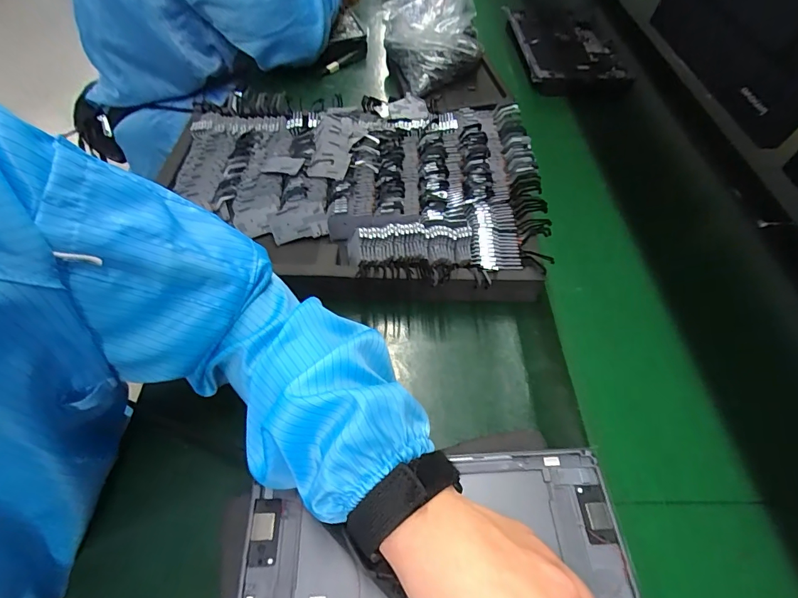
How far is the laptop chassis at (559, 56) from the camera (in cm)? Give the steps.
Endpoints: (503, 8), (630, 85)
Physical size ≈ 27.5 cm
Size in pixels = √((630 - 503)² + (85 - 8)²) = 149 px
Focal length ≈ 410 px
Depth = focal length · physical size / size in pixels = 410 · 27.5 / 149 = 75.7 cm
